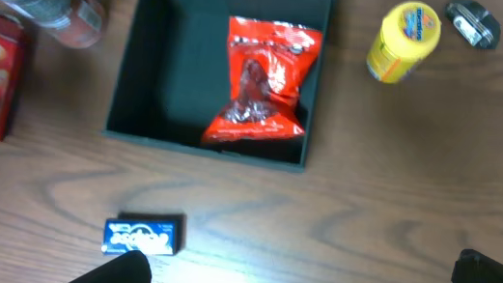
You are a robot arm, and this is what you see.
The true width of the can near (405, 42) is 55 mm.
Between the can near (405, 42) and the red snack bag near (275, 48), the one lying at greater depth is the red snack bag.
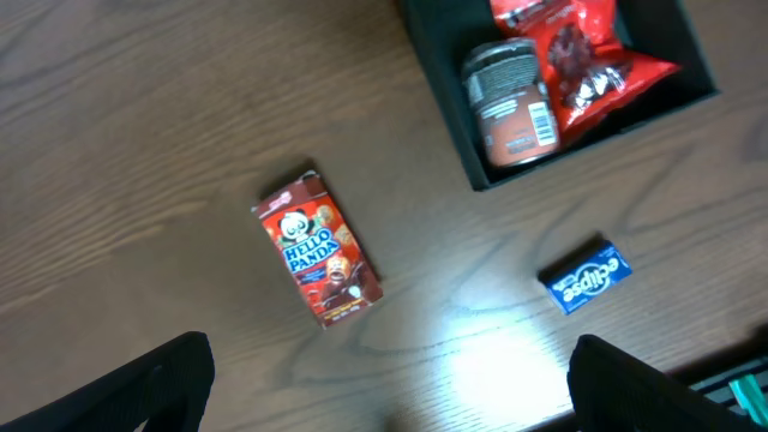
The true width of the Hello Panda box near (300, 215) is 73 mm.
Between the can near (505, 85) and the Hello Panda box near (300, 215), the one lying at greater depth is the Hello Panda box.
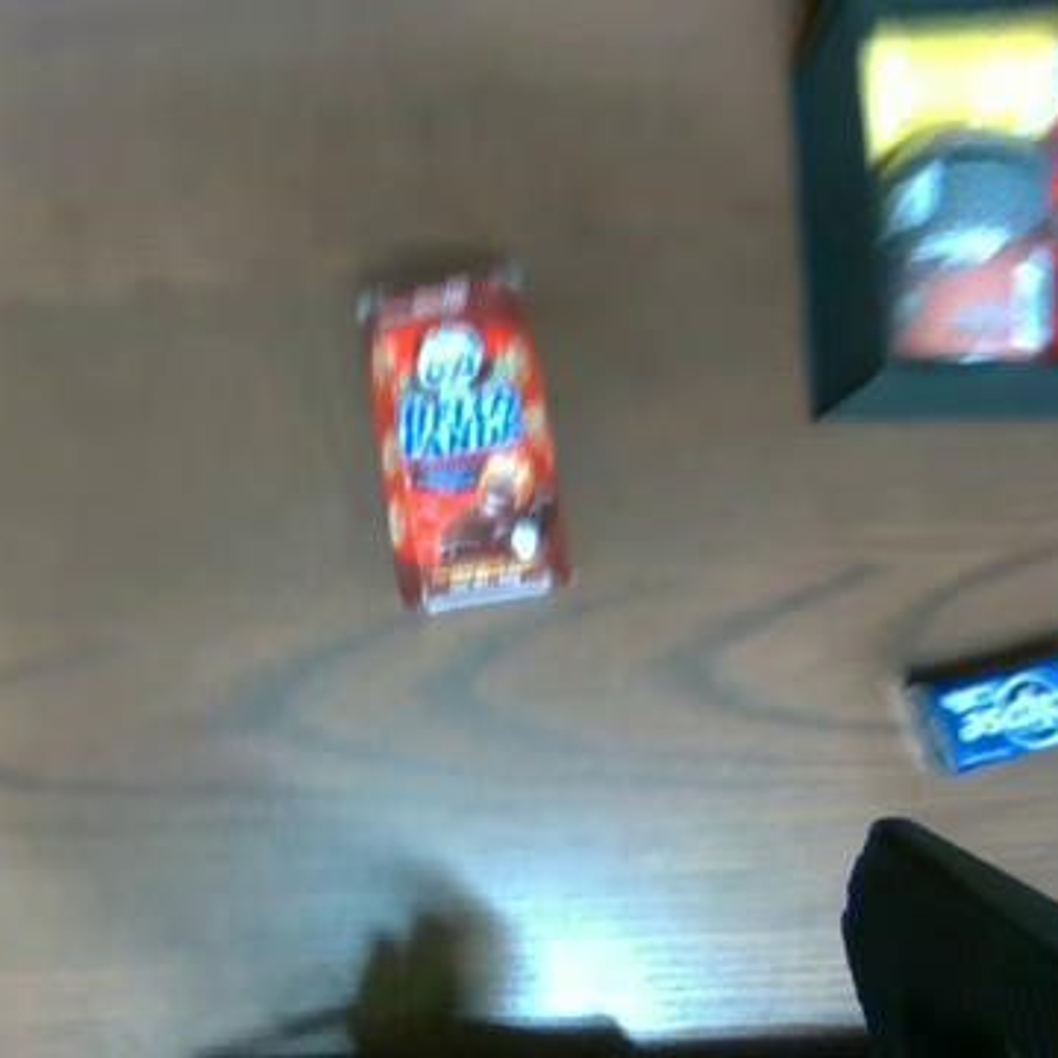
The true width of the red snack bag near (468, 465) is 77 mm.
